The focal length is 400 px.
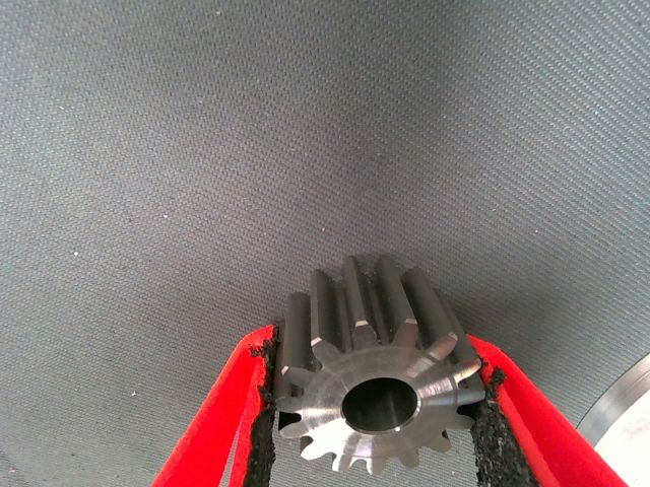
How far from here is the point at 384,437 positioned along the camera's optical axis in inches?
3.07

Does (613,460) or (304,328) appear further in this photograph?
(613,460)

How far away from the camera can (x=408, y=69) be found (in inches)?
2.82

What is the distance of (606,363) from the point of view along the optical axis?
10.8cm

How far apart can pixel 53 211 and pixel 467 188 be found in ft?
0.279

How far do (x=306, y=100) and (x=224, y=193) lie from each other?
0.024m

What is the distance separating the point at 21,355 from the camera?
0.311 feet

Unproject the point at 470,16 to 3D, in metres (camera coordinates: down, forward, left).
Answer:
(-0.040, 0.068, -0.024)

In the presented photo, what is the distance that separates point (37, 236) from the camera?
8.1cm

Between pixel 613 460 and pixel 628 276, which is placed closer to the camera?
pixel 628 276

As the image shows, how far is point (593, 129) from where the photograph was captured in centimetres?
7.9

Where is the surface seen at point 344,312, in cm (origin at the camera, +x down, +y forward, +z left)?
(1.3, 8.1, -0.3)

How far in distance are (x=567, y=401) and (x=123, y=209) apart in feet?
0.417

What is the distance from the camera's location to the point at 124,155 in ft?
0.246

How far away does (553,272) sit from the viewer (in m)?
0.093

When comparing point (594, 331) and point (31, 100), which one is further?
point (594, 331)

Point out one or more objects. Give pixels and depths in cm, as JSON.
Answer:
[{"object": "planetary gear", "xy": [378, 386], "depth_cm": 8.1}]

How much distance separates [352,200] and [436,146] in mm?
20
